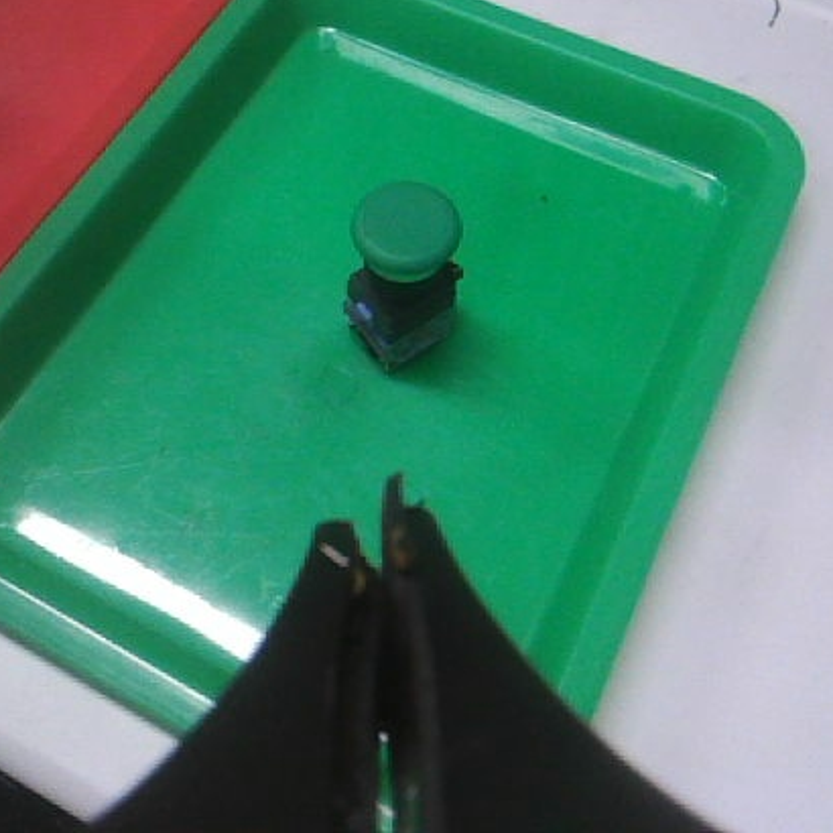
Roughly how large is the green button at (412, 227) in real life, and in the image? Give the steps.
Actual size ≈ 3.6 cm
Edges: (362, 253), (454, 206)
Size in pixels = √((454 - 362)² + (253 - 206)²) = 103 px
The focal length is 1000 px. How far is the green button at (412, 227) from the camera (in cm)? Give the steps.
Depth = focal length × actual size / size in pixels = 1000 × 3.6 / 103 = 35.0 cm
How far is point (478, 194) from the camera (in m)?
0.437
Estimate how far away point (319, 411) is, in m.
0.385
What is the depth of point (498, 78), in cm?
46.1
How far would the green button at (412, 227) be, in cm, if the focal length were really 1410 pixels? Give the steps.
Depth = focal length × actual size / size in pixels = 1410 × 3.6 / 103 = 49.3 cm
